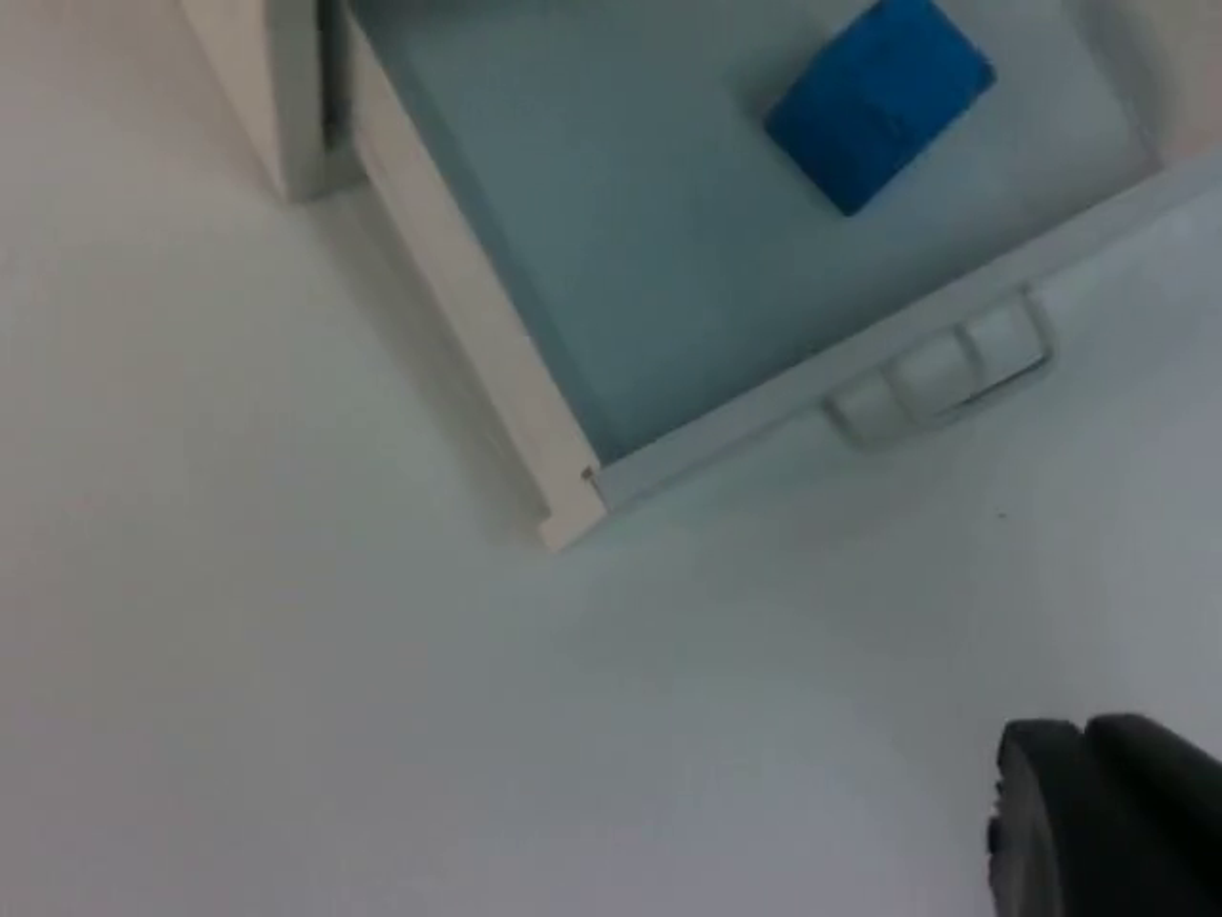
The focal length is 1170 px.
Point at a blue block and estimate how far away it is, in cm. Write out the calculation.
Position in the image: (875, 96)
Opposite edges: (828, 43), (925, 147)
Span in the image = √((925 - 828)² + (147 - 43)²) = 142 px
True span ≈ 4.9 cm
Distance from the camera = focal length × true span / span in the image = 1170 × 4.9 / 142 = 40.4 cm
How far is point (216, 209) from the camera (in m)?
0.411
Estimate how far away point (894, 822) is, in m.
0.383
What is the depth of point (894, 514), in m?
0.421
